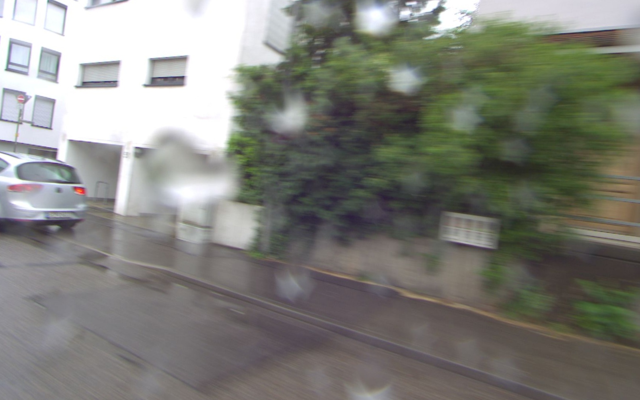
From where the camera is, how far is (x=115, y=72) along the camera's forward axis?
13.3 metres

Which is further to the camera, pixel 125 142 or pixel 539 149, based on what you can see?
pixel 125 142

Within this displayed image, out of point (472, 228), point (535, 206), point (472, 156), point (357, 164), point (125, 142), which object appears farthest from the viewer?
point (125, 142)

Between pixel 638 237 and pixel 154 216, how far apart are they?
1275 centimetres

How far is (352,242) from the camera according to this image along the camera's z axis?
7.22 m

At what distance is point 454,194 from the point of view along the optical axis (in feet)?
18.7

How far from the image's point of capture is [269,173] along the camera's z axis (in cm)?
803

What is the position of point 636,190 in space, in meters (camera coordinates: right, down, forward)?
(5.34, -0.16, 6.76)

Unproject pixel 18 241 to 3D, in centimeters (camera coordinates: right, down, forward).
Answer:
(-561, 74, 716)

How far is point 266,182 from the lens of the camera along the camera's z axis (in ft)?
24.2

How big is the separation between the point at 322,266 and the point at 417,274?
183 cm

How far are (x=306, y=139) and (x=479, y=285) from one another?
3.57 m

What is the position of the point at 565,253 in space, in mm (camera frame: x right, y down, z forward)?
(3470, 732, 5638)

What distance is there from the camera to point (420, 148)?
5.98 metres

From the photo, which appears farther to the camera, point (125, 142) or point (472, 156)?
point (125, 142)

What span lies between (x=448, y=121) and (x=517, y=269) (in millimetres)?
2530

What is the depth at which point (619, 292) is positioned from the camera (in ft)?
17.3

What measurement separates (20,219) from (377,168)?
672cm

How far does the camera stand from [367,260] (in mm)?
7111

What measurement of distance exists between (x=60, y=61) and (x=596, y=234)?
28.2 metres

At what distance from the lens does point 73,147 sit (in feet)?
47.6

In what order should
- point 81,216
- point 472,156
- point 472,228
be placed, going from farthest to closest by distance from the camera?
point 81,216
point 472,228
point 472,156
